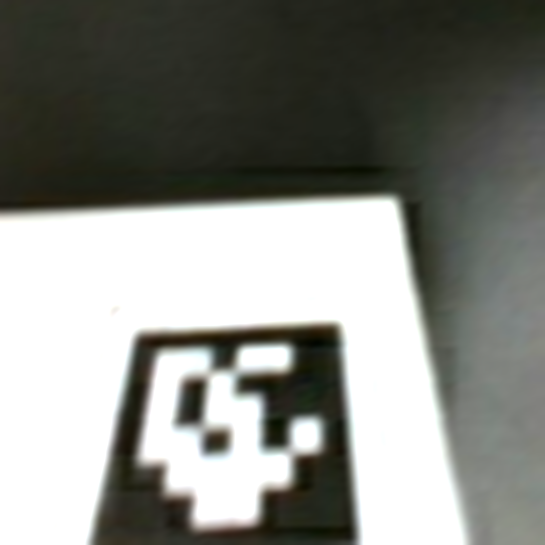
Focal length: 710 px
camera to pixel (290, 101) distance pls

8.6 cm

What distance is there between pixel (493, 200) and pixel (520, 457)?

2.3 cm

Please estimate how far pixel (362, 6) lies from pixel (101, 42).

3.1 cm

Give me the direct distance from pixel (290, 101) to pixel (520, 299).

3.4 cm

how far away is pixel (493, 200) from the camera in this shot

8.9 cm

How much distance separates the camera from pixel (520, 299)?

9.2 cm

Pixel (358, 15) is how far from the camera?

8.3 cm

